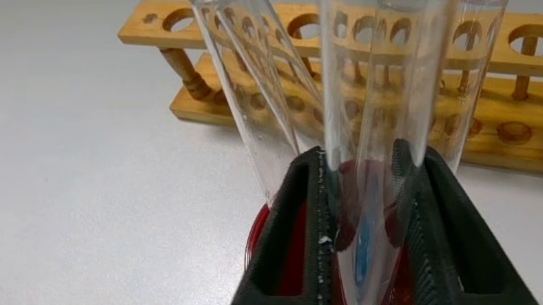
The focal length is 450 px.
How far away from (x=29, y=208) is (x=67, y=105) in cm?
10.8

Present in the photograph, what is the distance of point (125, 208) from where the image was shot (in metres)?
0.332

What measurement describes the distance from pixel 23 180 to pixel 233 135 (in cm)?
17.8

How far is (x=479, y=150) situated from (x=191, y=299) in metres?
0.194

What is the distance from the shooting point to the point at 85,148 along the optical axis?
1.262 feet

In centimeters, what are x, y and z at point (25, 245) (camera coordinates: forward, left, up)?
(33.8, 17.3, -6.7)

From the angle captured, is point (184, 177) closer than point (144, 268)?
No

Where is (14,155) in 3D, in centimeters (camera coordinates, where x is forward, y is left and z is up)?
(40.6, 21.4, -0.4)

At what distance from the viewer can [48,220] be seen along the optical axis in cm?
34.7

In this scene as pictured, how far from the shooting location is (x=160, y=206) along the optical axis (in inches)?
12.70

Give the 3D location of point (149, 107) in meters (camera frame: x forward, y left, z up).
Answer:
(0.393, 0.100, 0.037)

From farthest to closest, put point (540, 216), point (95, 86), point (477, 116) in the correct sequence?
point (95, 86), point (477, 116), point (540, 216)

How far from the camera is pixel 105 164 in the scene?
366mm

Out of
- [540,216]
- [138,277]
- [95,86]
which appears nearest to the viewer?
[540,216]

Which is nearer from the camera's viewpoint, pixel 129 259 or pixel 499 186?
pixel 499 186

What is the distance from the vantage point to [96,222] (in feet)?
1.089

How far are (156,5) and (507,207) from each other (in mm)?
255

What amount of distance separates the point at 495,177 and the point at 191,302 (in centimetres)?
19.7

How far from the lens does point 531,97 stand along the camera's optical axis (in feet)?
0.863

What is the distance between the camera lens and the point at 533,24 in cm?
20.3

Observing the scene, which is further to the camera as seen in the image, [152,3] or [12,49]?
[12,49]

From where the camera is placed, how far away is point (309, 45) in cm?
24.2

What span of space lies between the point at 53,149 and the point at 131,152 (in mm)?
77
